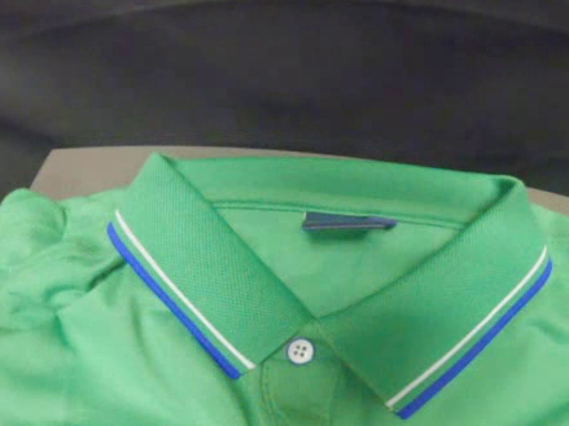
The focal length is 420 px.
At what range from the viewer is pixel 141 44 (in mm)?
482

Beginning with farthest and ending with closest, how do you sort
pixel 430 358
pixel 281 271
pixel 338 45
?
pixel 338 45 > pixel 281 271 > pixel 430 358

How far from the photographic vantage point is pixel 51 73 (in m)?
0.520

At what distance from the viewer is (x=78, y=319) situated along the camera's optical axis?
0.521ft

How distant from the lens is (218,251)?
152 mm

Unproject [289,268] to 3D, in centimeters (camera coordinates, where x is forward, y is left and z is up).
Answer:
(15.8, -0.2, -2.4)

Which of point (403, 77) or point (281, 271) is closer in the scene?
point (281, 271)

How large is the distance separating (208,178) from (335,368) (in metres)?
0.098

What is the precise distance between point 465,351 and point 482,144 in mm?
544

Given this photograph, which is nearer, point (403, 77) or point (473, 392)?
point (473, 392)

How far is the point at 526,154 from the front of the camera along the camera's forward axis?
57.8 centimetres

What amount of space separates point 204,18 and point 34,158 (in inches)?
19.00

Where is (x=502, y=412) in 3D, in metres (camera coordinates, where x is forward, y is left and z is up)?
(0.119, -0.080, -0.078)

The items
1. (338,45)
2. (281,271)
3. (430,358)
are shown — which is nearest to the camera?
(430,358)

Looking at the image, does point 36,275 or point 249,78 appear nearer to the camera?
point 36,275

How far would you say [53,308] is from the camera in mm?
168

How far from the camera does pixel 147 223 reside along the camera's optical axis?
0.507 ft

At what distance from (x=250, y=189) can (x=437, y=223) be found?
0.075 m

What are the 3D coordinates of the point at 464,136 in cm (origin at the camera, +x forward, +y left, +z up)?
(57.2, -25.8, 14.3)

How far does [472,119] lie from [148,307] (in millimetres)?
534

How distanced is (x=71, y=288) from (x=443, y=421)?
0.169 meters

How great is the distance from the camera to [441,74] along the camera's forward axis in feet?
1.578

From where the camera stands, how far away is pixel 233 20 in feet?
1.461
